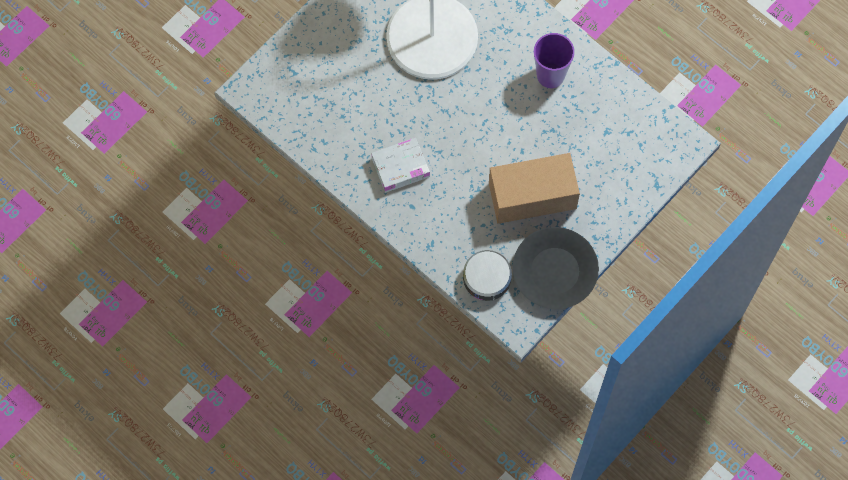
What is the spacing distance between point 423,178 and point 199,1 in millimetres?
1130

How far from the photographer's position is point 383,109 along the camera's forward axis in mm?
3470

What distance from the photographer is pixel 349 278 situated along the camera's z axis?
412.3 cm

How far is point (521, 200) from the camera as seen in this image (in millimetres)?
3325

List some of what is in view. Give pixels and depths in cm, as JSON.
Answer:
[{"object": "plate", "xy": [555, 268], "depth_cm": 336.7}]

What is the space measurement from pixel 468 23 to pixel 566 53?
19.9 centimetres

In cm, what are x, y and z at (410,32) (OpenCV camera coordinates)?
(-2.5, -38.0, 349.8)

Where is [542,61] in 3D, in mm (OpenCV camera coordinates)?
(216, -325, 3473)

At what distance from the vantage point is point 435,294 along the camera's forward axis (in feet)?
13.485

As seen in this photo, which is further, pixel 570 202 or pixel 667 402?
pixel 667 402

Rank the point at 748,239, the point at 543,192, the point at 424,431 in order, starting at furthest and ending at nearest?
the point at 424,431, the point at 543,192, the point at 748,239

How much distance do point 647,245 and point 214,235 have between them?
3.089 ft

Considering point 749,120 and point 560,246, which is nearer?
point 560,246

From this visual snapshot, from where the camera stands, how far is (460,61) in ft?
11.413

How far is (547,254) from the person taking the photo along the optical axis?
337.5cm

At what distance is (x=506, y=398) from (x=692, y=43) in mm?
924

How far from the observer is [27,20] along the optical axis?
432.3cm

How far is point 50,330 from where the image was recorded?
4.092m
